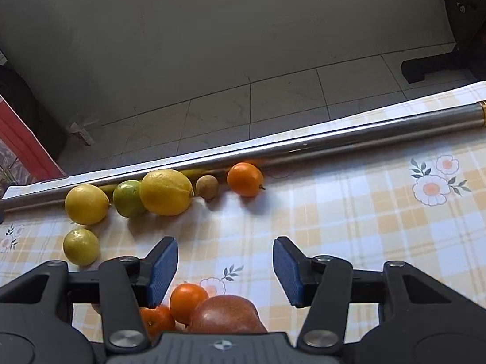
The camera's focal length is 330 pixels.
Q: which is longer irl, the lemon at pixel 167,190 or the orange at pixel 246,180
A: The lemon
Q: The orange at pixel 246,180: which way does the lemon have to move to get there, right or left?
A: Right
